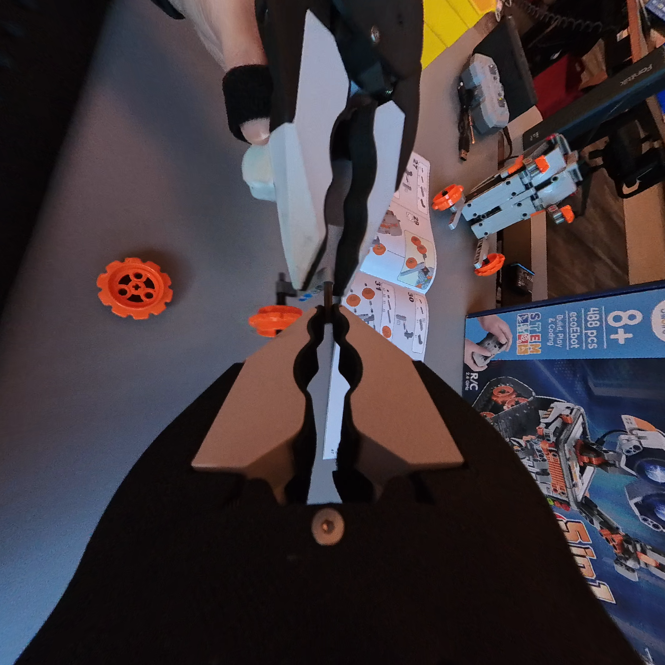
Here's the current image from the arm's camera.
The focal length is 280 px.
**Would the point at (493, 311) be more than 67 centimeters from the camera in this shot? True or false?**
False.

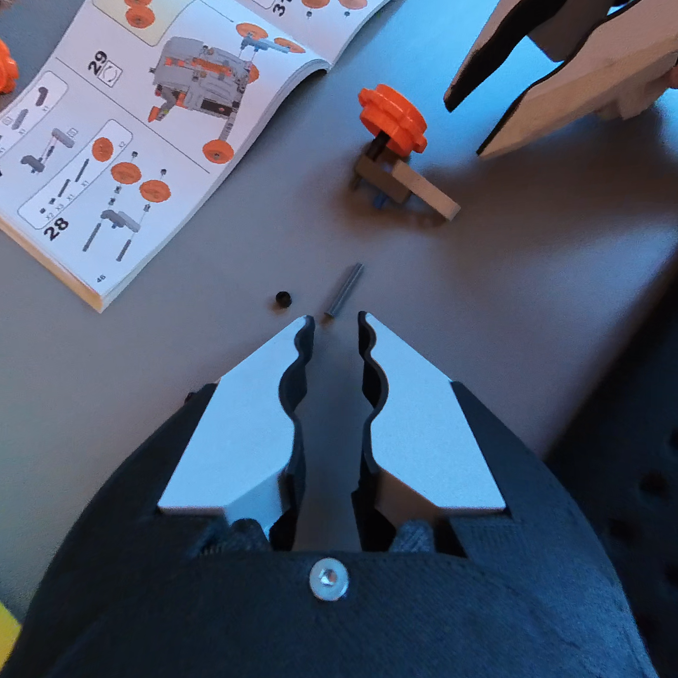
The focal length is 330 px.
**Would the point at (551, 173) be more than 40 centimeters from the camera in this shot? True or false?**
False.

